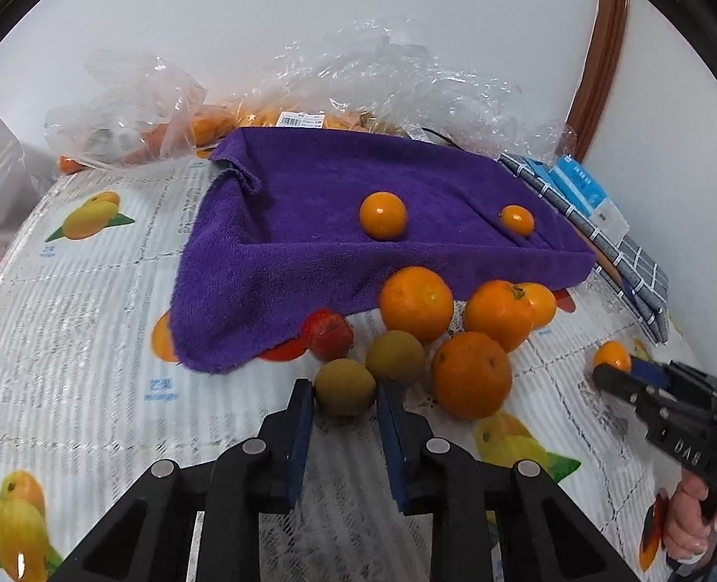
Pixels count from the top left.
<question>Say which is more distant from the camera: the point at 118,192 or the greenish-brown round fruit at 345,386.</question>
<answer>the point at 118,192</answer>
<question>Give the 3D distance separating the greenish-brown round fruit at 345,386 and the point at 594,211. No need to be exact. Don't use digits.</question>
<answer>forty-three centimetres</answer>
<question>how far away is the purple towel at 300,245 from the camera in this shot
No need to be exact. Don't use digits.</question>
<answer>fourteen centimetres</answer>
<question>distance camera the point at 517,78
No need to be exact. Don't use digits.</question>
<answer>forty-four centimetres</answer>
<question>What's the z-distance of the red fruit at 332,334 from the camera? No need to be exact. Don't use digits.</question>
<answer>thirteen centimetres</answer>
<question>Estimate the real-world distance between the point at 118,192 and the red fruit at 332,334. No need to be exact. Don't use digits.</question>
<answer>twenty-five centimetres</answer>
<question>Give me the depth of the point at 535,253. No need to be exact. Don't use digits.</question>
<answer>twenty centimetres</answer>
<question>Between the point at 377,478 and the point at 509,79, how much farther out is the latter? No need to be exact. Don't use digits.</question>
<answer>thirty-four centimetres</answer>
